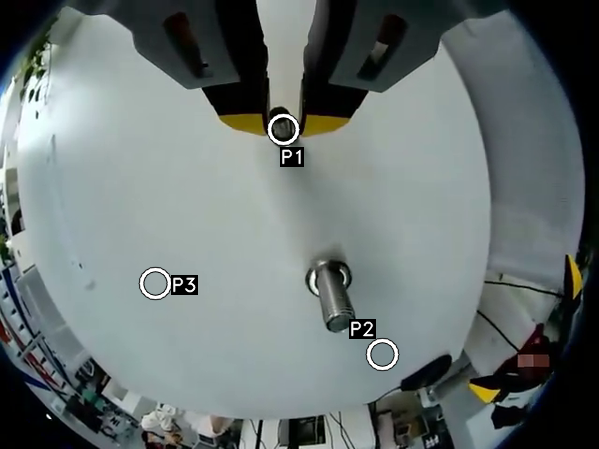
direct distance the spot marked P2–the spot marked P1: 0.286 m
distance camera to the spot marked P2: 0.203 m
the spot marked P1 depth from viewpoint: 0.121 m
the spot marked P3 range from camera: 0.174 m
